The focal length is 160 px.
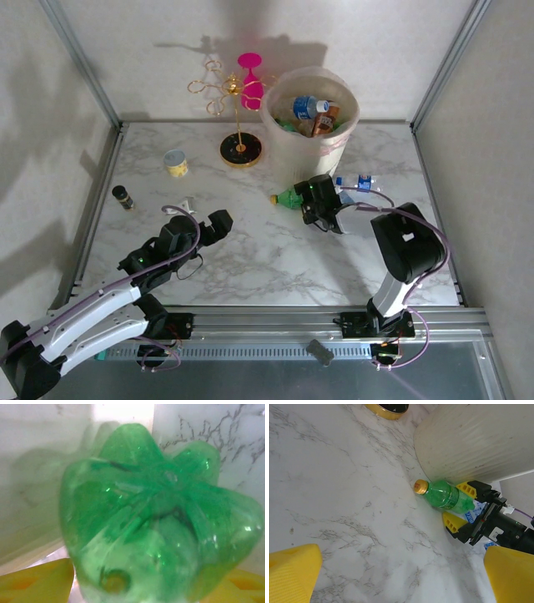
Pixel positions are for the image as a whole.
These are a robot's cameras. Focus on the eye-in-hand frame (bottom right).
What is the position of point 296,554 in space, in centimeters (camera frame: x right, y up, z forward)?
(-5.0, -2.5, 7.7)

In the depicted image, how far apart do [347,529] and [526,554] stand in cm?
21.8

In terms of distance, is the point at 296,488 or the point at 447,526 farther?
the point at 447,526

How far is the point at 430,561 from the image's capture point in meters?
0.334

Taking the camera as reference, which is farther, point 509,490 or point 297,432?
point 509,490

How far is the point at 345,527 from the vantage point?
24.2 cm

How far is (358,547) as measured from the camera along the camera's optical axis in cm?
24.6

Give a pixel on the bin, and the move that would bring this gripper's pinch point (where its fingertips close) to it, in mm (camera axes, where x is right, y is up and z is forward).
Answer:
[468,441], offset (122, 142, 201)

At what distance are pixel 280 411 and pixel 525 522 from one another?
85.4 centimetres

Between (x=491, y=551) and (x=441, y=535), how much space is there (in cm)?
29.8

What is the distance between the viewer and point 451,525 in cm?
37.4

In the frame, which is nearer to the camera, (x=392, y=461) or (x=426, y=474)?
(x=392, y=461)

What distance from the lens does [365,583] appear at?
239 millimetres

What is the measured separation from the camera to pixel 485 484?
326 millimetres

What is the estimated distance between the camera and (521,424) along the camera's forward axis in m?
0.237

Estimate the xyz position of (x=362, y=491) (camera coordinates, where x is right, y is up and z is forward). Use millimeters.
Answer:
(-66, 19, 275)

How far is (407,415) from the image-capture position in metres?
0.419

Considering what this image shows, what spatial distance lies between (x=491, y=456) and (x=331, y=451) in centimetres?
27.6

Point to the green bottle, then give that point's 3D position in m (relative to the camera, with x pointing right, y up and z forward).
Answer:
[445, 495], at (0.093, 0.016, 0.343)
